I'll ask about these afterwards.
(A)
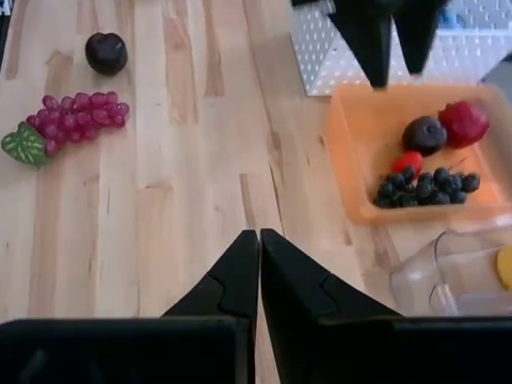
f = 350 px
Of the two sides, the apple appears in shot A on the right.
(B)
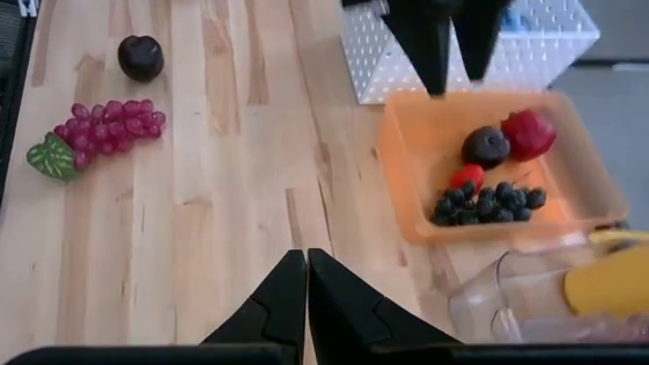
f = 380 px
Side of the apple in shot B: right.
